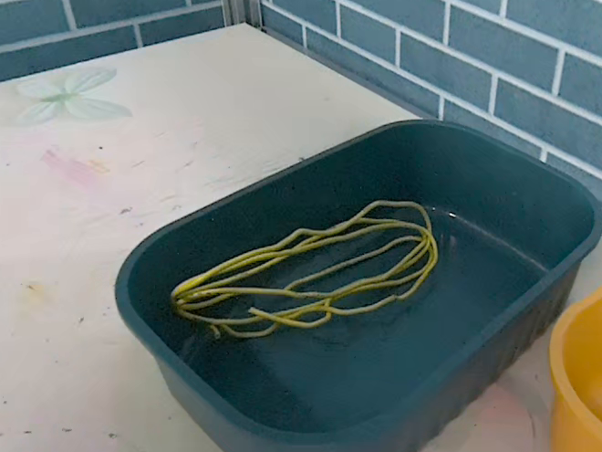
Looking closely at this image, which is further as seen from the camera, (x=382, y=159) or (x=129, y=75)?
(x=129, y=75)

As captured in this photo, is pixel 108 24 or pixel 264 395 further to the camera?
pixel 108 24

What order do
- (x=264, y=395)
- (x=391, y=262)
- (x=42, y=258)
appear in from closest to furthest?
(x=264, y=395), (x=391, y=262), (x=42, y=258)

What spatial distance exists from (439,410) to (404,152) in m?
0.195

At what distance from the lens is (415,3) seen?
1.909 ft

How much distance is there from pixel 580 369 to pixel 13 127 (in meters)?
0.485

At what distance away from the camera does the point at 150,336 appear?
28.1cm

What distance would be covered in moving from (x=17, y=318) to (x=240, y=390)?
0.144m

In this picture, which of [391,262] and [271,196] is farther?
[391,262]

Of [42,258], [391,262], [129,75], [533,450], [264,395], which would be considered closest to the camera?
[533,450]

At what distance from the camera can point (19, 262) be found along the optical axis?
438 mm

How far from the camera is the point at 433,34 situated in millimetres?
576

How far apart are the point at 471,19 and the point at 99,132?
1.055ft

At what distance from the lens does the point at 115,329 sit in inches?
15.08

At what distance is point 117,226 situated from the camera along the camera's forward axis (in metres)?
0.463

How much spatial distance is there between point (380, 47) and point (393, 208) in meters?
0.265

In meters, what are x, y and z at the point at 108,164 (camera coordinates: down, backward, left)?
(-0.040, -0.527, 0.137)

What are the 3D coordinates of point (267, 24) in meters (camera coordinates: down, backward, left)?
(-0.226, -0.804, 0.029)

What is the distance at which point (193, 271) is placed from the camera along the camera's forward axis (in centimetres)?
35.0

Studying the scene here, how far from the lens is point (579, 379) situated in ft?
0.953

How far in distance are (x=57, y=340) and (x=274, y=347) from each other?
119 millimetres

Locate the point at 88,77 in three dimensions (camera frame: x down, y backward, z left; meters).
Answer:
(-0.125, -0.652, 0.184)

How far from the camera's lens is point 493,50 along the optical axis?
521 mm
